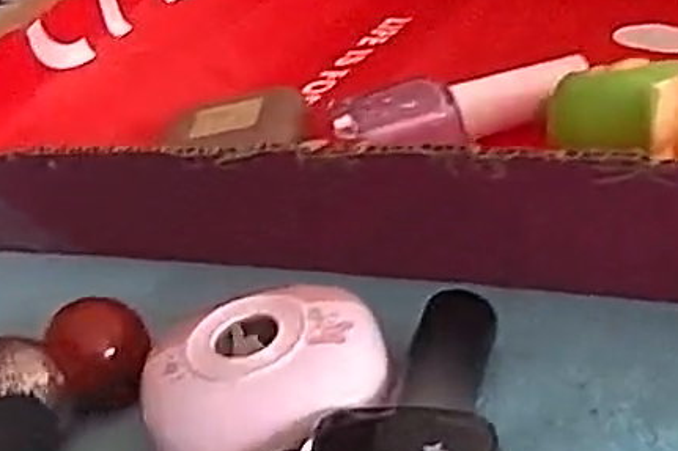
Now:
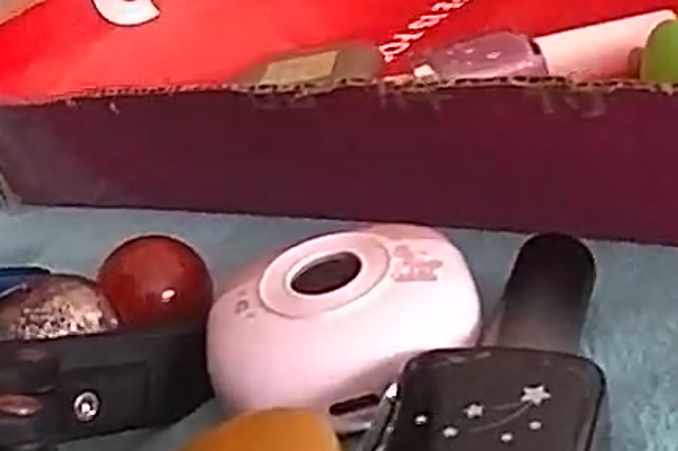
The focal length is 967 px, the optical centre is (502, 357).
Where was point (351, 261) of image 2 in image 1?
[269, 324]
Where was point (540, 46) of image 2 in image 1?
[454, 95]
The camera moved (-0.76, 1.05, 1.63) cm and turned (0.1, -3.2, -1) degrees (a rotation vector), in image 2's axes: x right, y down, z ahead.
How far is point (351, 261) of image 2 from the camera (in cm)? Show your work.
In image 1: (269, 324)
Lens distortion: small
Corrected for the turn = (269, 324) rotated by (-0.1, 3.2, 1) degrees = (326, 323)
Parallax in y = 323 − 261 = 62 px
Pixels from centre = 323 − 357 = -34 px
Depth = (focal length × move down − pixels from centre × move ahead) ÷ parallax = (967 × 1.05 − (-34) × 1.63) ÷ 62 = (1015.35 − (-55.42)) ÷ 62 = 1070.77 ÷ 62 = 17.3 cm
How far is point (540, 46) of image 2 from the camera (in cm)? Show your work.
In image 1: (454, 95)
Lens distortion: too large to triangulate
Depth by eye ≈ 25.7 cm
